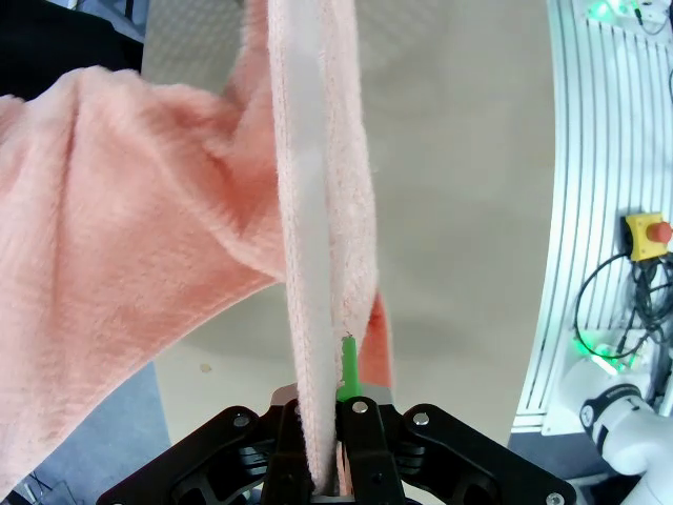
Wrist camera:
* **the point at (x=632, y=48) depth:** 19.3 inches
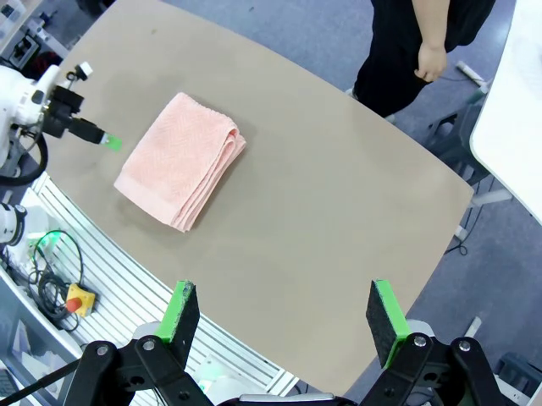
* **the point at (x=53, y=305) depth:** 31.1 inches
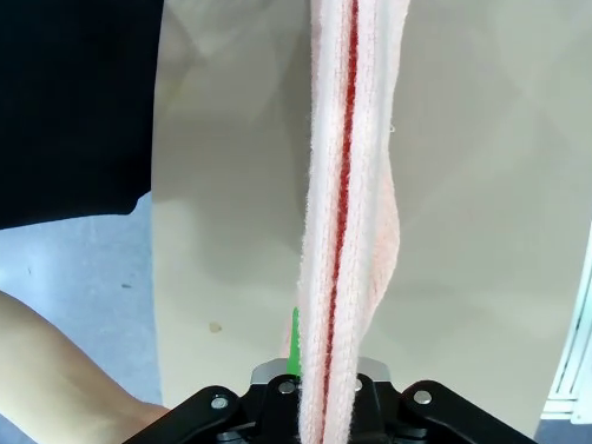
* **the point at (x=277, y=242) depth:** 22.1 inches
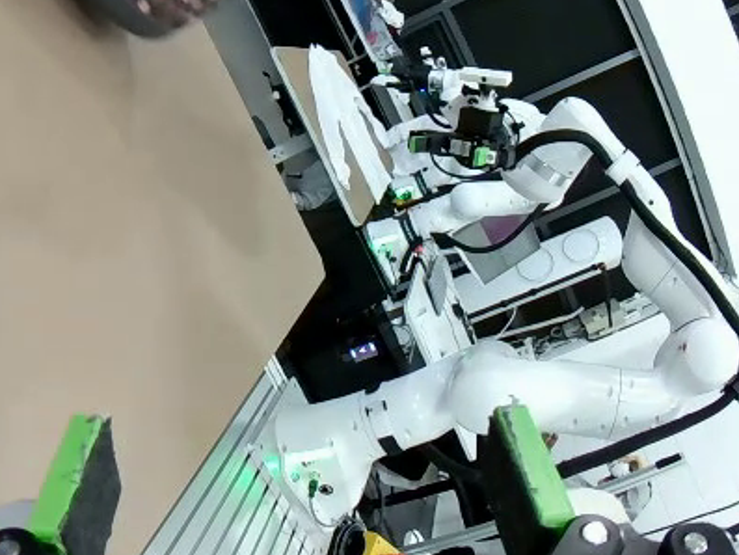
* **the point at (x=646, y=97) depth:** 156.4 inches
